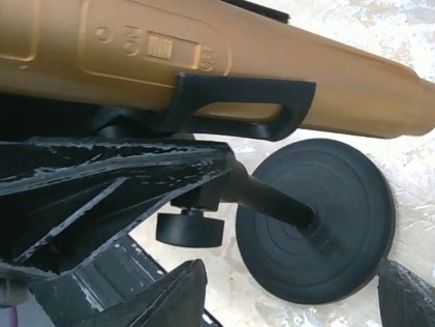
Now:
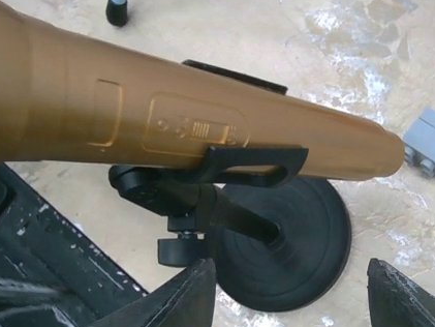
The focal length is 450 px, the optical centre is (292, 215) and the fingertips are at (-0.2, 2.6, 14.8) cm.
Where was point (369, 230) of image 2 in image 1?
[419, 221]
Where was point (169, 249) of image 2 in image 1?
[171, 226]
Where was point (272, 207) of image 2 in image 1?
[306, 189]
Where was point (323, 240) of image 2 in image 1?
[363, 227]
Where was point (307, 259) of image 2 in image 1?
[344, 247]
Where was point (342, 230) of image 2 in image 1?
[384, 216]
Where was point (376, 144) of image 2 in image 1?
[406, 91]
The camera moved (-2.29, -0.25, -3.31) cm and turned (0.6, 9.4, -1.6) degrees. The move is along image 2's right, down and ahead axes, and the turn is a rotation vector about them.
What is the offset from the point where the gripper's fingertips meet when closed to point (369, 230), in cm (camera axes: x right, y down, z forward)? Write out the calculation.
Same point in image 1: (419, 221)
Lens distortion: small
Without the rotation = (419, 221) rotated by (-0.6, -9.4, 1.6) degrees = (342, 228)
Disparity in x = 342 - 369 = -27 px
Pixels from centre = 342 - 292 = 50 px
Depth = (focal length * move right - pixels from centre * move ahead) / disparity = (450 * (-2.29) - 50 * (-3.31)) / (-27) = (-1030.5 - (-165.5)) / (-27) = -865 / (-27) = 32.0 cm
Right of the camera = (x - centre x) * depth / focal length = (369 - 292) * 32.0 / 450 = 5.5 cm
Down from the camera = (y - centre y) * depth / focal length = (230 - 215) * 32.0 / 450 = 1.1 cm
From the fingertips = (right, down, depth) - fingertips = (5.5, 1.1, 32.0) - (-0.2, 2.6, 14.8) = (5.7, -1.5, 17.2) cm
Would closing now pinch that exact spot? no
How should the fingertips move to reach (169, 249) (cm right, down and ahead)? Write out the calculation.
Same point in image 1: (171, 226)
Lens distortion: small
Without the rotation = (171, 226) rotated by (-0.6, -9.4, 1.6) degrees = (87, 227)
Disparity in x = 87 - 169 = -82 px
Pixels from centre = 87 - 292 = -205 px
Depth = (focal length * move right - pixels from centre * move ahead) / disparity = (450 * (-2.29) - (-205) * (-3.31)) / (-82) = (-1030.5 - 678.55) / (-82) = -1709.05 / (-82) = 20.8 cm
Right of the camera = (x - centre x) * depth / focal length = (169 - 292) * 20.8 / 450 = -5.7 cm
Down from the camera = (y - centre y) * depth / focal length = (249 - 215) * 20.8 / 450 = 1.6 cm
From the fingertips = (right, down, depth) - fingertips = (-5.7, 1.6, 20.8) - (-0.2, 2.6, 14.8) = (-5.5, -1.0, 6.0) cm
Would closing now pinch that exact spot? no
